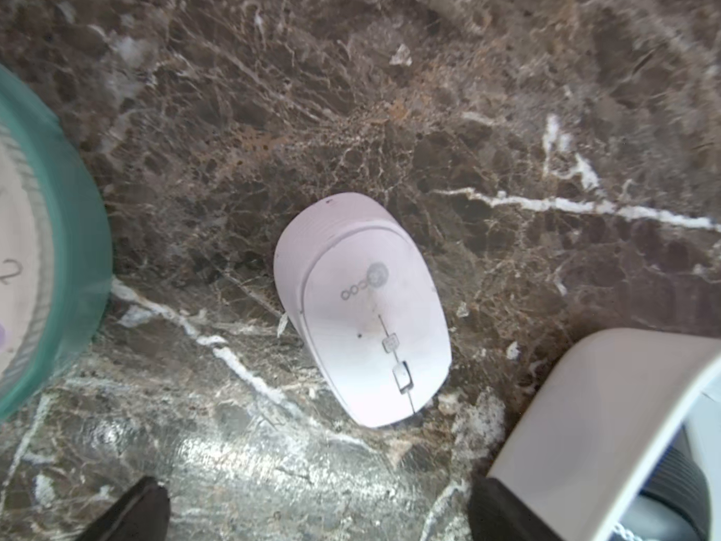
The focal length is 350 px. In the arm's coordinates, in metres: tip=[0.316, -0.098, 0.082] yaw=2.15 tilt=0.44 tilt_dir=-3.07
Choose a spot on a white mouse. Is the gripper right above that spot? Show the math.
White mouse: pixel (352, 276)
Spot straight below the gripper: (285, 399)
Error right in the image ~ 0.022 m
Error up in the image ~ 0.054 m
Image right, in the arm's axes = (cos(yaw), sin(yaw)) = (cos(2.15), sin(2.15)) = (-0.547, 0.837)
Image up, in the arm's axes = (-sin(yaw), cos(yaw)) = (-0.837, -0.547)
Move = error right * image right + error up * image up = 0.022 * (-0.547, 0.837) + 0.054 * (-0.837, -0.547) = (-0.057, -0.011) m
Goal = tip + move = (0.316, -0.098) + (-0.057, -0.011) = (0.259, -0.109) m
Length of the move = sqrt((-0.057)**2 + (-0.011)**2) = 0.058 m
Lined up (within 0.02 m)? 0.058 >= 0.02, so no
